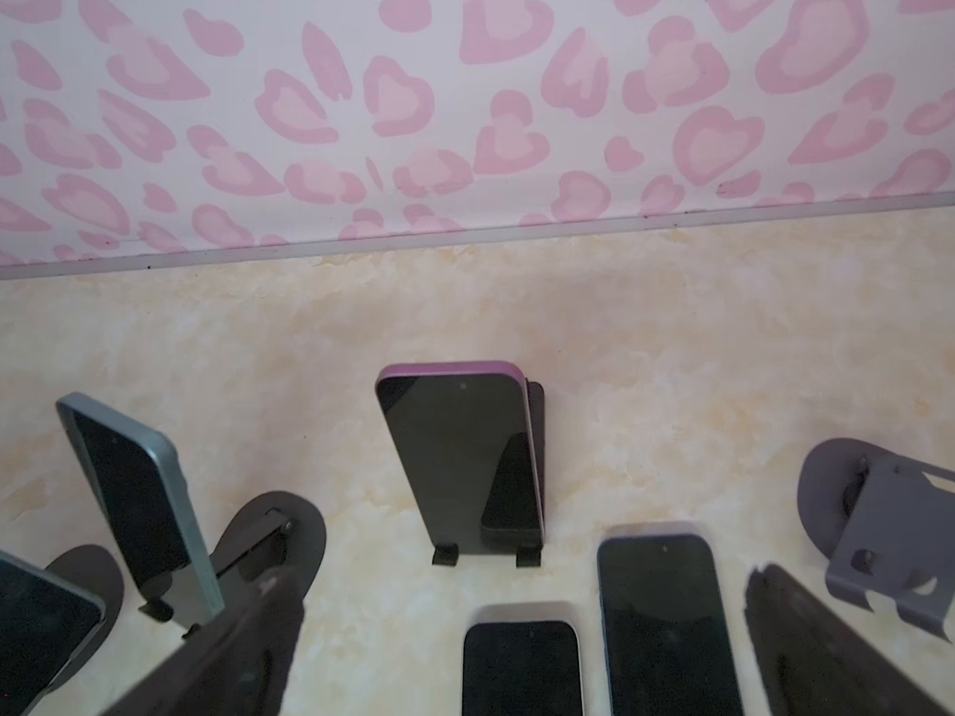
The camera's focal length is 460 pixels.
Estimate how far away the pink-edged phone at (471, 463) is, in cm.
24.5
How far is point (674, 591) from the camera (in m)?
0.28
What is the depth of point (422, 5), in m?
0.32
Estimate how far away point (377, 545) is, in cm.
32.5
